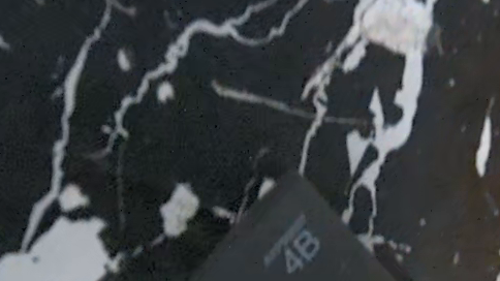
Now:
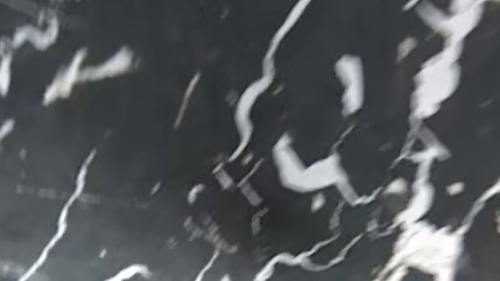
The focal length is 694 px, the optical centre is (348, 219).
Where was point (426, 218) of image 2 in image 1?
out of view
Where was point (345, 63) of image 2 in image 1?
out of view
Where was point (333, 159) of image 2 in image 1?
out of view
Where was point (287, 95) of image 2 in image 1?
out of view
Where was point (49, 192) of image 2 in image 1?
out of view
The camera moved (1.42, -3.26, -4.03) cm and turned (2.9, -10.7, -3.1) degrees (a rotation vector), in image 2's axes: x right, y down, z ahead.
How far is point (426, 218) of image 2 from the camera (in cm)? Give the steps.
Match in image 1: out of view, so can't triangulate
Estimated depth ≈ 16.1 cm
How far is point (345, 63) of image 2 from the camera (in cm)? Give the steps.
Match in image 1: out of view, so can't triangulate
Estimated depth ≈ 15.3 cm
